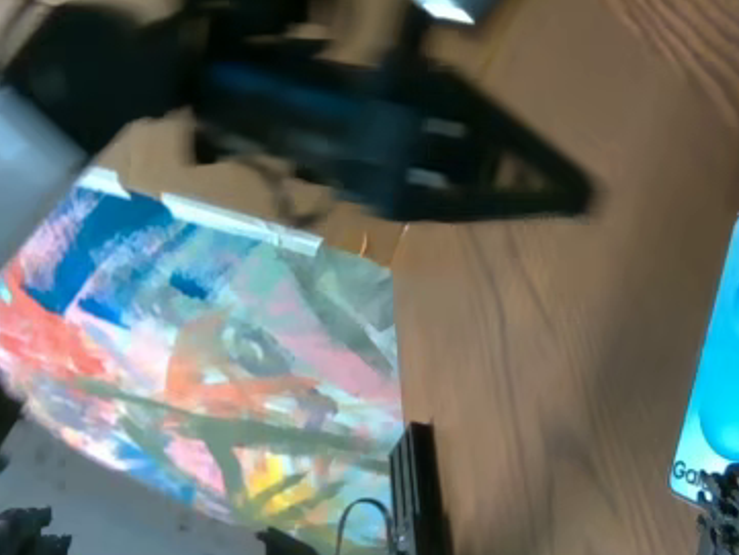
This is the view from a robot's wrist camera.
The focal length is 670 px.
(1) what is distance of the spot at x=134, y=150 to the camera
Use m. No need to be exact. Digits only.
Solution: 0.88
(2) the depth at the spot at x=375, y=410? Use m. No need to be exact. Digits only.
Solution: 1.21
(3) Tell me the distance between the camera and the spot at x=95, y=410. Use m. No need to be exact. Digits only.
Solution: 1.18
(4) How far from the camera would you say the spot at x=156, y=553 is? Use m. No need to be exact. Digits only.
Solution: 0.41
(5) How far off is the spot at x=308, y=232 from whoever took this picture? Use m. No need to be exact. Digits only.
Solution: 0.97
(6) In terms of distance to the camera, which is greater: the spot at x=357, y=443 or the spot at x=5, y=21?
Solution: spot at x=357, y=443
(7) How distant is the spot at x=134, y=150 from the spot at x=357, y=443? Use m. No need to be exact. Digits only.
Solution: 0.68
